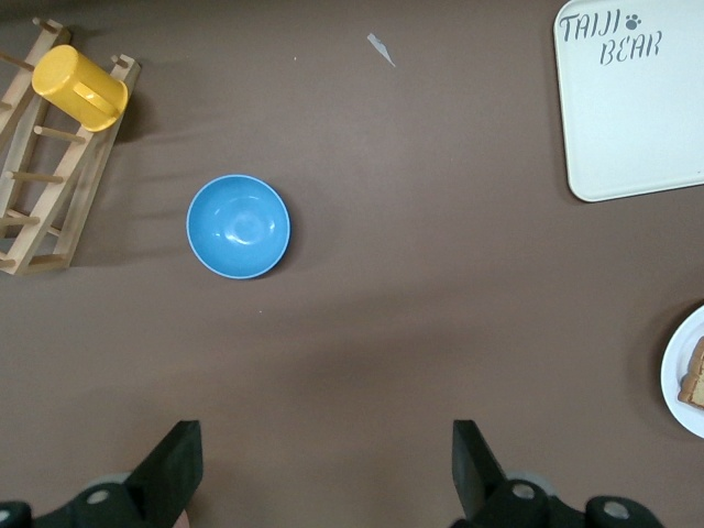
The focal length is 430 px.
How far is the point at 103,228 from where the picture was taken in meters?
0.598

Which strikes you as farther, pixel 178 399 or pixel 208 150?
pixel 178 399

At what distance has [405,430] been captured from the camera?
0.630 metres

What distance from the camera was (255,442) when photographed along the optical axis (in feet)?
2.084

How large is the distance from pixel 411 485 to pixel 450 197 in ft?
1.417

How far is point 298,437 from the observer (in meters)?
0.634

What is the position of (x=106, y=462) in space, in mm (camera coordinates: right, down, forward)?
(-379, 294, 642)

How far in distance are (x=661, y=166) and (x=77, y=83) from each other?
73.9 centimetres

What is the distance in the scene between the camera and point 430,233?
59.5 centimetres

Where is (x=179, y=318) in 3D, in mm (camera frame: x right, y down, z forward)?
(-253, 71, 613)

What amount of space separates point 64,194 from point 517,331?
63.1 centimetres

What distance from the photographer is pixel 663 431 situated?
2.060 feet

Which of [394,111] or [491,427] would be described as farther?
[491,427]

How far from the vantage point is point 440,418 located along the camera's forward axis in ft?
2.057

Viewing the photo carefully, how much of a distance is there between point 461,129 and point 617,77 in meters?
0.219

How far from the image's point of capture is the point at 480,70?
567mm

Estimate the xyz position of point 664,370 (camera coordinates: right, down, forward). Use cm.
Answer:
(43.8, 14.3, 59.7)

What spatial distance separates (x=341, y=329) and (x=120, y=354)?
1.073 ft

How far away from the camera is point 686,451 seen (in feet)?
2.071

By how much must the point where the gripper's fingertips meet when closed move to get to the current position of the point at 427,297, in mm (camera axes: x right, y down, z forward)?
(112, -22, 441)

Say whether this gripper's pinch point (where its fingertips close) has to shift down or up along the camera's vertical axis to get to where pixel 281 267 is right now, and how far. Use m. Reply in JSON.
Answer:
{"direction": "up", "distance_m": 0.064}

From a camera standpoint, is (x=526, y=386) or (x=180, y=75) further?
(x=526, y=386)

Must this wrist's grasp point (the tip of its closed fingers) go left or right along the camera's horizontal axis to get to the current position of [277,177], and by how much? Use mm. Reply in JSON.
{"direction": "left", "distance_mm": 97}

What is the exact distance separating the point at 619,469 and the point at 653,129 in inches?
19.49

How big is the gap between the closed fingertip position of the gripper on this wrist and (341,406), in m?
0.483
